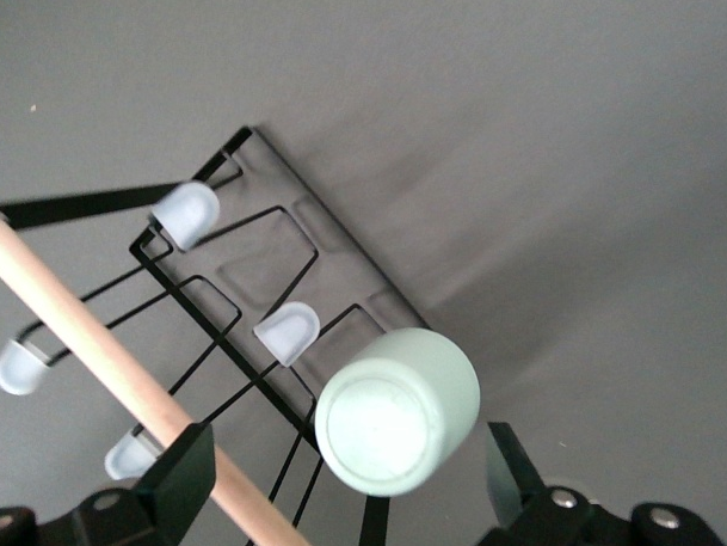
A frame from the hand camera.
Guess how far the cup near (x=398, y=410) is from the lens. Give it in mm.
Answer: 186 mm
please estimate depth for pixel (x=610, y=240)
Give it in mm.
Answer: 314 mm
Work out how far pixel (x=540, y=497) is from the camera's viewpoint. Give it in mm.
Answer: 105 mm
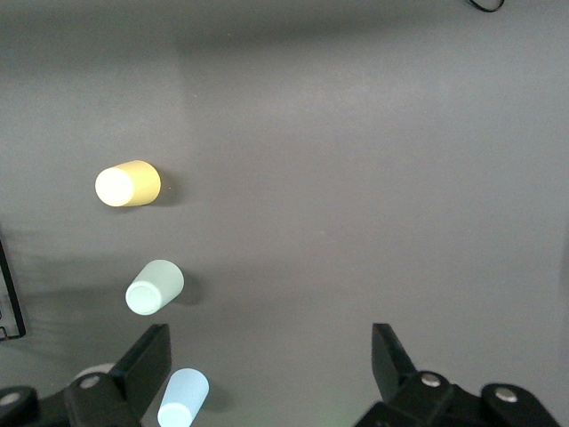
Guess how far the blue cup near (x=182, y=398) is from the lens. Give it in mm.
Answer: 576 mm
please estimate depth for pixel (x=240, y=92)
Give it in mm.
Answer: 558 mm
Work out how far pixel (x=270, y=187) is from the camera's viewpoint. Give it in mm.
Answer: 585 mm
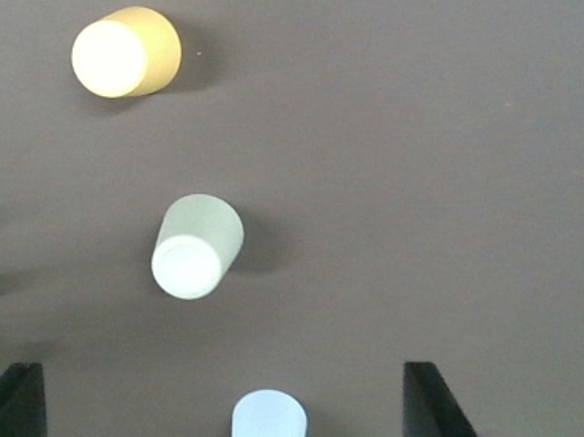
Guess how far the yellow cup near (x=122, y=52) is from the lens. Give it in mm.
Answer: 436 mm
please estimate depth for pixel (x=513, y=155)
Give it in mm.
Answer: 548 mm
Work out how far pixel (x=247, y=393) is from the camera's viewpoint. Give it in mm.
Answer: 633 mm
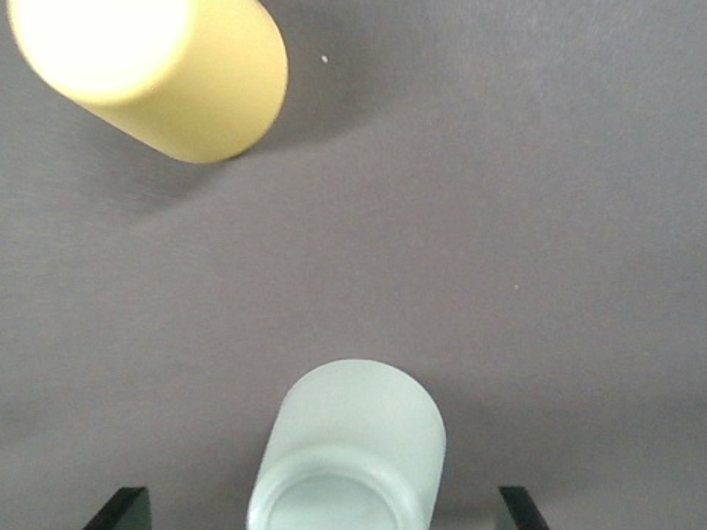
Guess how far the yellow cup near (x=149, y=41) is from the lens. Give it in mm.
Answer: 174 mm
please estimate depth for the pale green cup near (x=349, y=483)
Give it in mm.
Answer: 171 mm
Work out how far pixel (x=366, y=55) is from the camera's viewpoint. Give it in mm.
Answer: 251 mm
